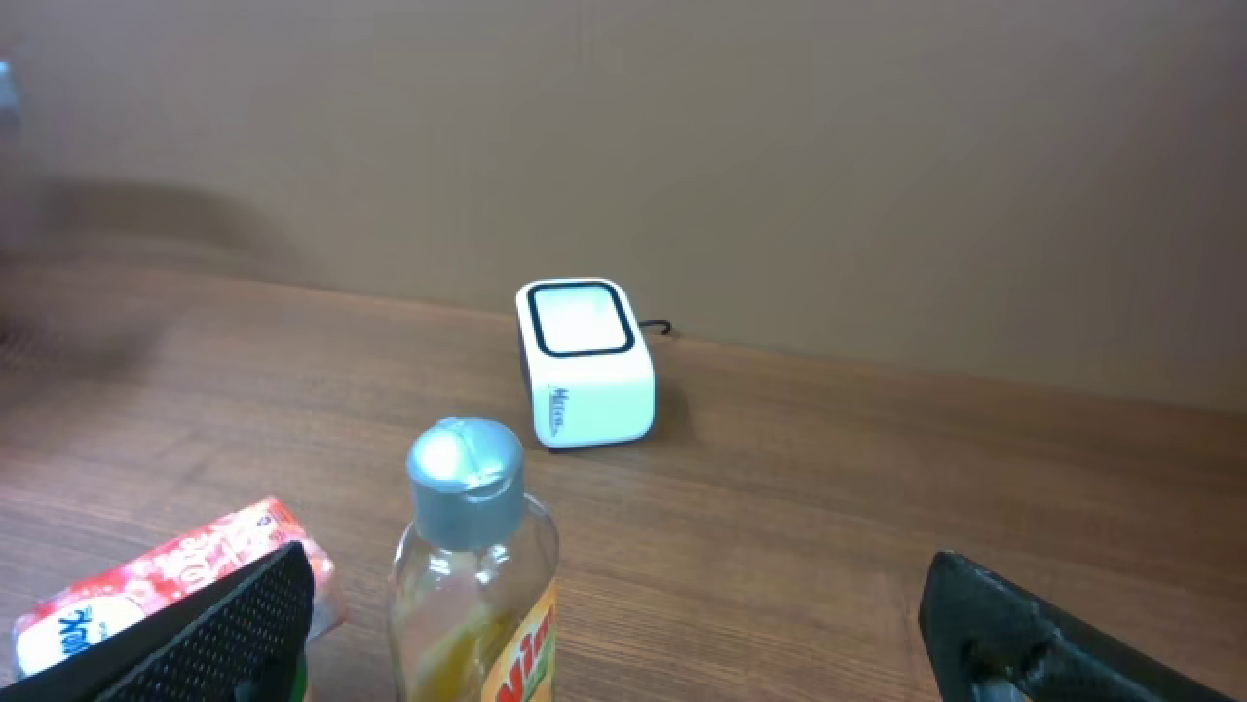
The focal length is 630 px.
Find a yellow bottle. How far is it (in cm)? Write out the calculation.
Position in the image: (478, 548)
Opposite edges: (396, 560), (556, 560)
Size in pixels = 556 − 396 = 160 px
True size ≈ 4.7 cm
Distance from the camera = focal length × true size / size in pixels = 630 × 4.7 / 160 = 18.5 cm
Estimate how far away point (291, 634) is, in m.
0.089
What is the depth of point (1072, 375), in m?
0.570
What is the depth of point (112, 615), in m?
0.180
